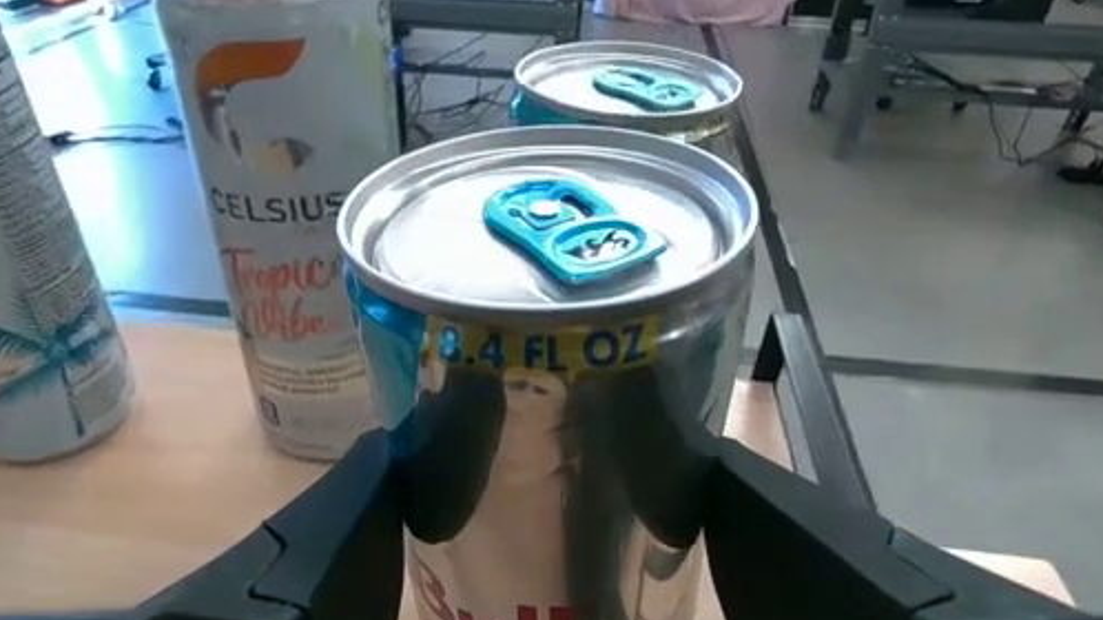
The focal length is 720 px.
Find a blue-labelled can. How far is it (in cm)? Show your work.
Location: (658, 89)
Opposite edges: (515, 71), (739, 112)
Apparent span = sqrt((739 - 515)**2 + (112 - 71)**2) = 228 px
Physical span ~ 5.3 cm
Distance from the camera = focal length * physical span / apparent span = 720 * 5.3 / 228 = 16.7 cm
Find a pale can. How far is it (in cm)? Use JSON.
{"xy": [275, 7], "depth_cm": 15.9}
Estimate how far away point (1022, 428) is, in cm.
172.8
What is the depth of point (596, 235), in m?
0.09
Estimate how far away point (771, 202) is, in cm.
264.5
